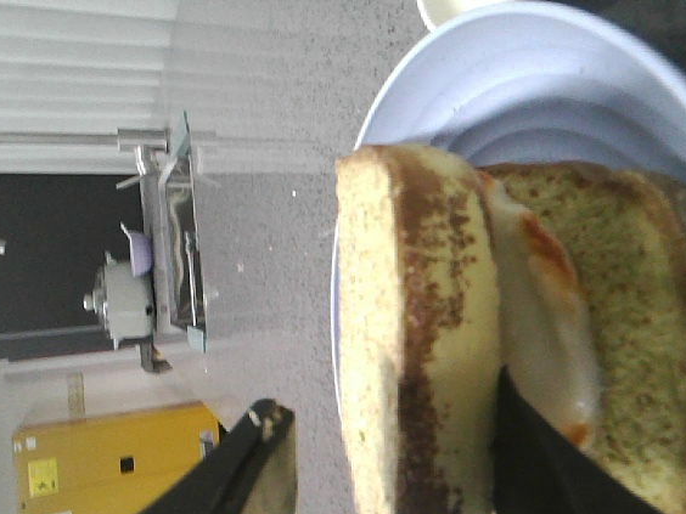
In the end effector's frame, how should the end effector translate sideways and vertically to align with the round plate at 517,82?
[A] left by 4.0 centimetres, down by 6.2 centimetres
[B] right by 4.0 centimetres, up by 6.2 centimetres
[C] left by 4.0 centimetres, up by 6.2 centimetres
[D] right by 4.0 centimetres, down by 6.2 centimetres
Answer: B
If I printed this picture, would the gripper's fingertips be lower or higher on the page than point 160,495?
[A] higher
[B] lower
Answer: A
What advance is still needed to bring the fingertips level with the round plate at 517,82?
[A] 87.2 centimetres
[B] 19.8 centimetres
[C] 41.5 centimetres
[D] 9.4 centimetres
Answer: D
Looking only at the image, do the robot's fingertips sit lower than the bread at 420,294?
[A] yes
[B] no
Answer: A
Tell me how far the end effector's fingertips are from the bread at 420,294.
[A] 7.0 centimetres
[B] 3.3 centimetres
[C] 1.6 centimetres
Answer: B
